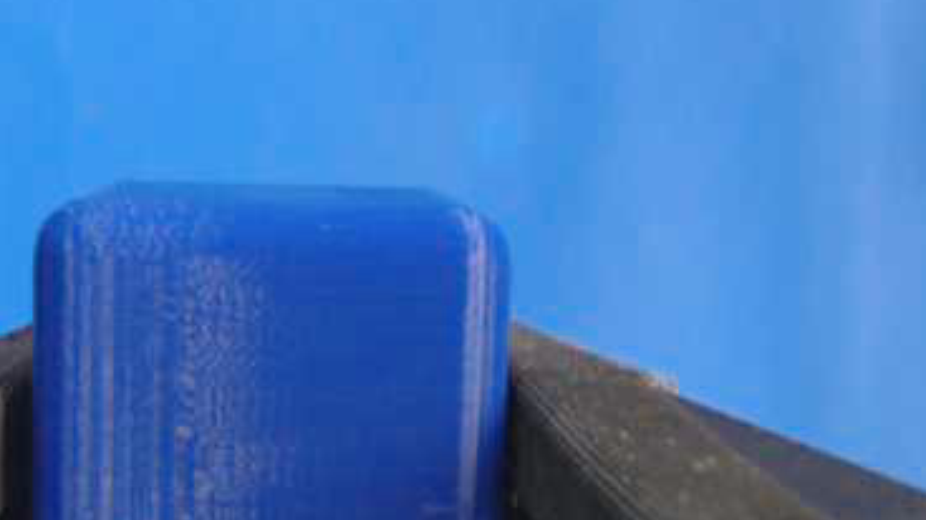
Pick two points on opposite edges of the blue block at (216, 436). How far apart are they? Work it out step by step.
Real size: about 3.7 cm
Endpoints: (37, 432), (504, 444)
Size in pixels = sqrt((504 - 37)^2 + (444 - 432)^2) = 467 px
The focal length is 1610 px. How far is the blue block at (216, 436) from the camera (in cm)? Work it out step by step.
Depth = focal length * real size / size in pixels = 1610 * 3.7 / 467 = 12.8 cm
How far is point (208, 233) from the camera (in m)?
0.125
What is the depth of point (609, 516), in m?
0.107
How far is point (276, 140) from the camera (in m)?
0.349
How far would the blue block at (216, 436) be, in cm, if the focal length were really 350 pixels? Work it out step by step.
Depth = focal length * real size / size in pixels = 350 * 3.7 / 467 = 2.8 cm
